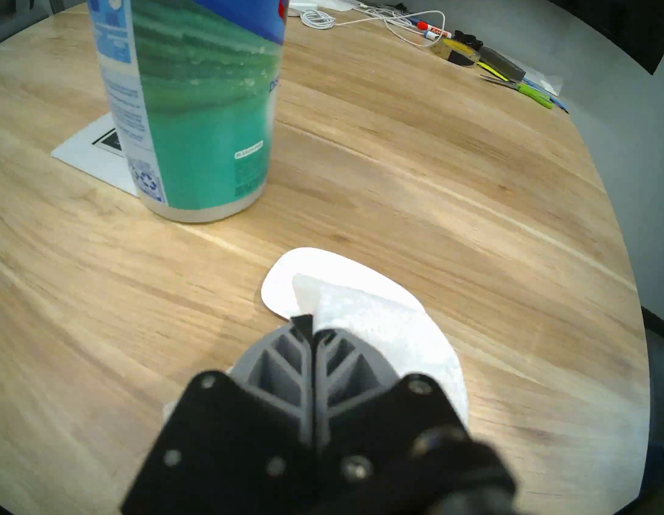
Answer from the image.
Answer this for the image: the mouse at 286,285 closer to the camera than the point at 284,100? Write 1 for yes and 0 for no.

1

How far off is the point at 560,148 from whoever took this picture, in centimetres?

about 45.8 centimetres

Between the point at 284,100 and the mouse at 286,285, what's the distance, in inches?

about 10.1 inches

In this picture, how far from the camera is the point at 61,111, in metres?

about 0.248 metres

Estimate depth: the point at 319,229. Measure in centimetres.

about 23.4 centimetres

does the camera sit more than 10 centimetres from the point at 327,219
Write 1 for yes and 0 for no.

1

